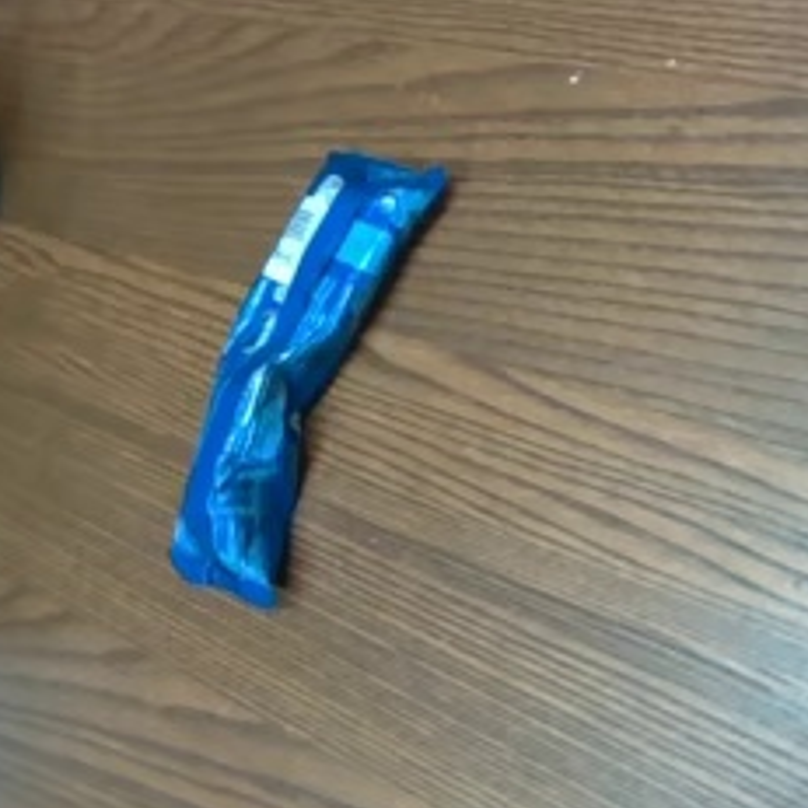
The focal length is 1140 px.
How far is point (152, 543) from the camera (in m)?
0.504
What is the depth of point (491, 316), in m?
0.439
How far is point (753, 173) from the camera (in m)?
0.397
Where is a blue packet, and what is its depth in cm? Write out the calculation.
Pixel: (369, 201)
Edge pixels: (205, 583), (377, 162)
Apparent size = √((377 - 205)² + (583 - 162)²) = 455 px
Actual size ≈ 18.3 cm
Depth = focal length × actual size / apparent size = 1140 × 18.3 / 455 = 45.9 cm
